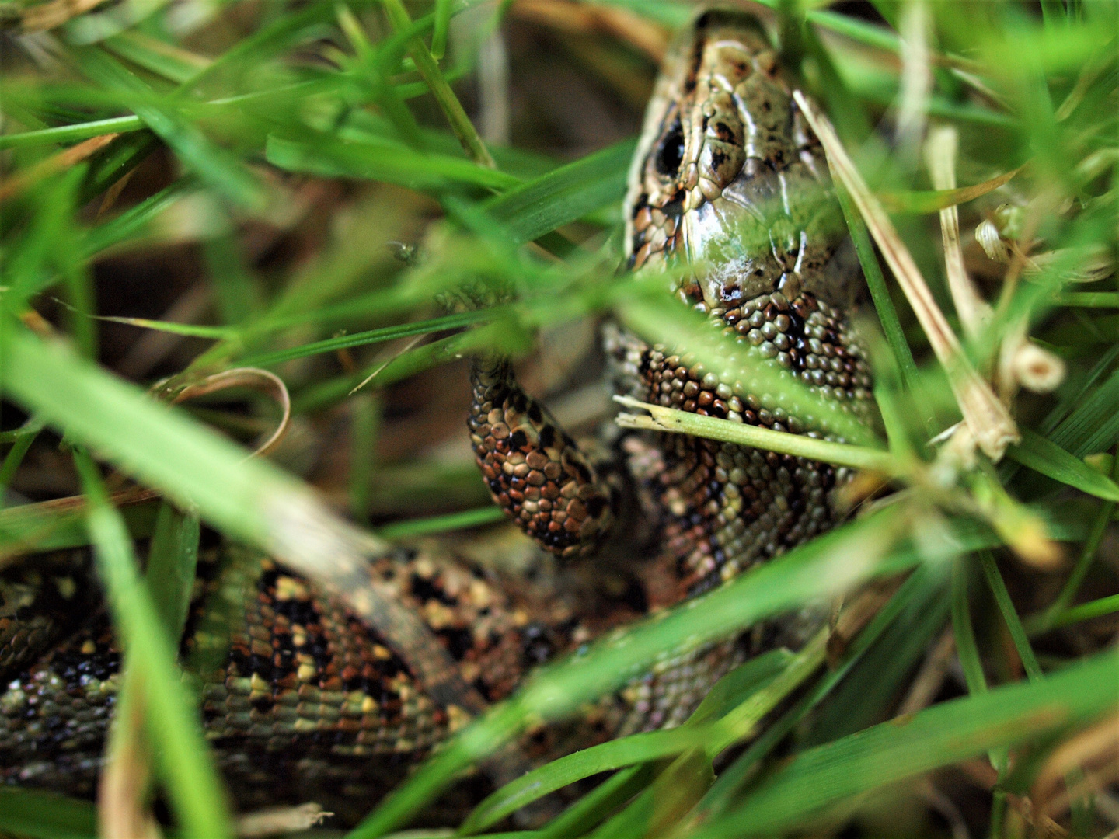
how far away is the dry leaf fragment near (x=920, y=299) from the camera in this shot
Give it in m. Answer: 0.045
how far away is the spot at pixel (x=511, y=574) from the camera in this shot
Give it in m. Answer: 0.061
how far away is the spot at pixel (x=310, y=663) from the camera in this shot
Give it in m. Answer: 0.051
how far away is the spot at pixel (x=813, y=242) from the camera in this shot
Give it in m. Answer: 0.051
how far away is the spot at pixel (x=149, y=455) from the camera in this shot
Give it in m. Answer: 0.031
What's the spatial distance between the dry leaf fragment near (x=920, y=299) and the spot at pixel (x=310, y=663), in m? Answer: 0.032
